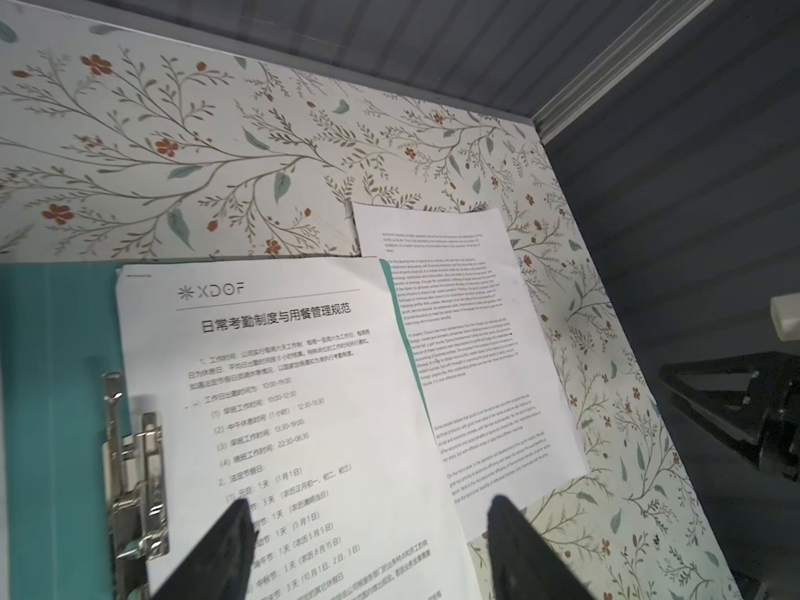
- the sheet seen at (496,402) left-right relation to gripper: right
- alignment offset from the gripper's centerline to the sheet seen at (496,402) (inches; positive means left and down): (-5.2, 6.1)
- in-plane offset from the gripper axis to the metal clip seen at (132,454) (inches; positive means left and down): (5.3, 2.9)
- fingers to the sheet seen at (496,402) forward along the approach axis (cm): 22.7
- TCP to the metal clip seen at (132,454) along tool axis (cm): 9.2
